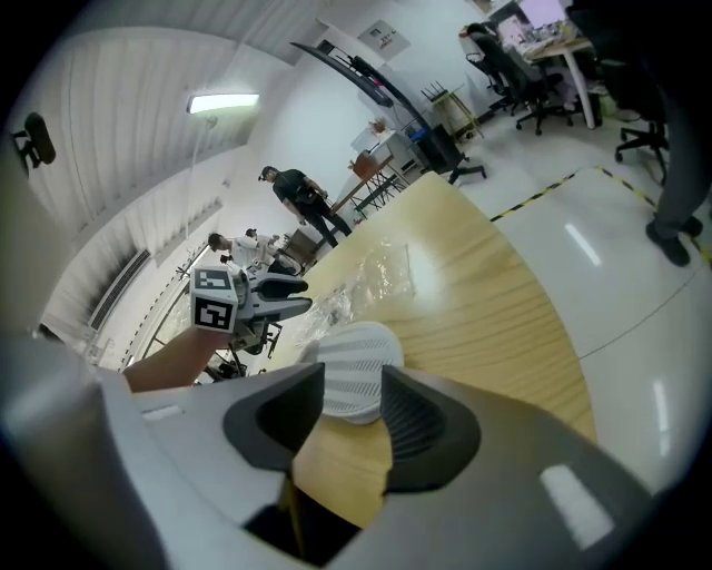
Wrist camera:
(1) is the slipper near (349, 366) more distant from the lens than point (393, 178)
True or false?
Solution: False
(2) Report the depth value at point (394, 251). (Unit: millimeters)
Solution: 311 mm
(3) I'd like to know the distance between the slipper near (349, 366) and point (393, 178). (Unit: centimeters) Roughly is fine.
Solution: 357 cm
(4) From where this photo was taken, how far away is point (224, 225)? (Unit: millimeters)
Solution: 4426 mm
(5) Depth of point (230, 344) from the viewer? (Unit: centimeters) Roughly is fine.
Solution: 24 cm
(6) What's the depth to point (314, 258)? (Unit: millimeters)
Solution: 4510 mm
